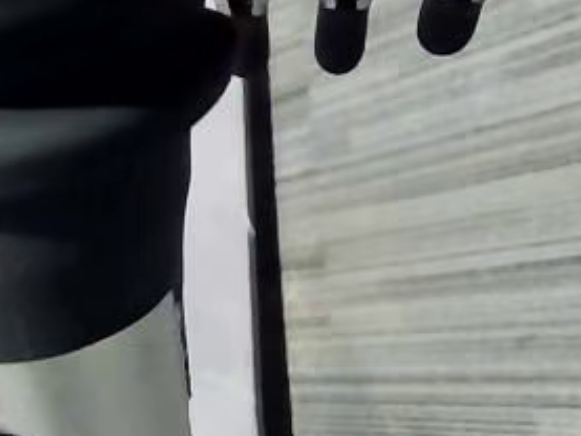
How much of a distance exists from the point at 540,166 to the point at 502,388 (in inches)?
9.33

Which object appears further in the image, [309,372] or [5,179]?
[309,372]

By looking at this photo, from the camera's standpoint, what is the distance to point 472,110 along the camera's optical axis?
747 millimetres

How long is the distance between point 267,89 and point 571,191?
0.478m

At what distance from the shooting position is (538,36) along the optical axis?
2.323 ft

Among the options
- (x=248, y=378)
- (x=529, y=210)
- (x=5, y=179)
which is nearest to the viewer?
(x=5, y=179)

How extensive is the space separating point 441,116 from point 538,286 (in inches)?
8.96

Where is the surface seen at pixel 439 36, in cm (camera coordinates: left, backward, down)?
(-4.1, -17.5, -5.0)

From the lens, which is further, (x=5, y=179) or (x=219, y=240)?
(x=219, y=240)

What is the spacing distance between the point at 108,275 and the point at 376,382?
753mm

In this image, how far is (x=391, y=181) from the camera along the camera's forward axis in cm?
80.7

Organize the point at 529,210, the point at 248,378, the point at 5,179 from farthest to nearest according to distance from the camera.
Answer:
the point at 248,378 → the point at 529,210 → the point at 5,179

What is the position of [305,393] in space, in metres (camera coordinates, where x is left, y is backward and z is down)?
(-0.018, -0.844, 0.229)

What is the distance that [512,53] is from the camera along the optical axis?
72.4cm

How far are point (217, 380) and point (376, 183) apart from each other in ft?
1.044

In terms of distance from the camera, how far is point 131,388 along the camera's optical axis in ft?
0.224

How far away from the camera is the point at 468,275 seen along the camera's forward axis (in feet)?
2.379

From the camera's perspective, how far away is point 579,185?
660 millimetres

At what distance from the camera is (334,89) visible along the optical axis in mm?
884

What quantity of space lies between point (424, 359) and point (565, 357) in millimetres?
152

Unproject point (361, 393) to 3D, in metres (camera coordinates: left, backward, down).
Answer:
(-0.085, -0.790, 0.213)

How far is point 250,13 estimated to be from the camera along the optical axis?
0.170 meters

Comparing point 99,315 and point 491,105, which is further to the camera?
point 491,105
